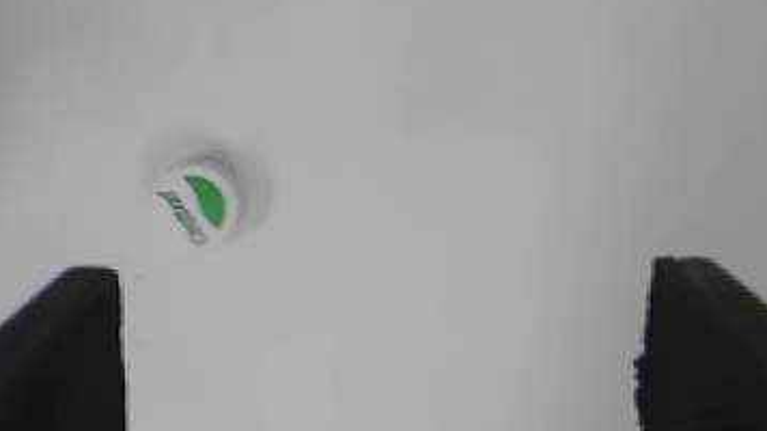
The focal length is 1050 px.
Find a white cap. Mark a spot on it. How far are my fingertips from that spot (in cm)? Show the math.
Where the fingertips would meet: at (389, 343), depth ~ 12.1 cm
White cap: at (201, 192), depth ~ 36.1 cm
Ahead = object depth - fingertip depth = 36.1 - 12.1 = 24.0 cm
Right of the fingertips ~ -6.7 cm
Down from the fingertips ~ -0.1 cm
Total distance = sqrt(ahead**2 + right**2 + down**2) = sqrt(24.0**2 + (-6.7)**2 + (-0.1)**2) = 24.9 cm
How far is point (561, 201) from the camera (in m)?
0.355
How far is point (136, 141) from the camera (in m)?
0.364
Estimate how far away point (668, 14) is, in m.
0.351
